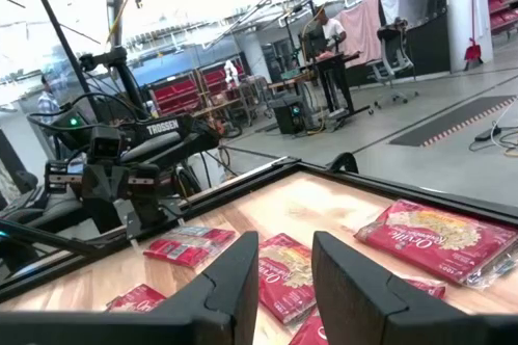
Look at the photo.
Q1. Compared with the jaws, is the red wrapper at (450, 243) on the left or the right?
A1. right

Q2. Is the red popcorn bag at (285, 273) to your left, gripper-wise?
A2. No.

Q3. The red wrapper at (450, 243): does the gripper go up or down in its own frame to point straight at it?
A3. down

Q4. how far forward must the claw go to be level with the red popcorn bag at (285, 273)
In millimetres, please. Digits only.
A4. 244

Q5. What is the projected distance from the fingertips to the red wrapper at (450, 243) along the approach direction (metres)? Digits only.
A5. 0.225

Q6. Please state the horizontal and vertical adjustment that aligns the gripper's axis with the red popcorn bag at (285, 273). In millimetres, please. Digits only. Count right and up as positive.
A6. 30, -180

